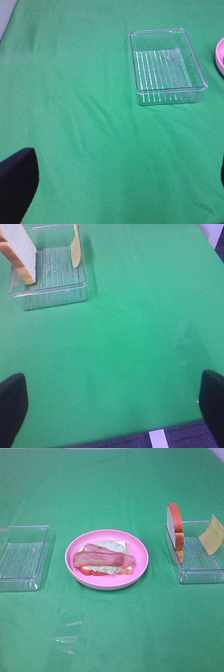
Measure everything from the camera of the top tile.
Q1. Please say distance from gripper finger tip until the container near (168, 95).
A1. Around 13.8in.

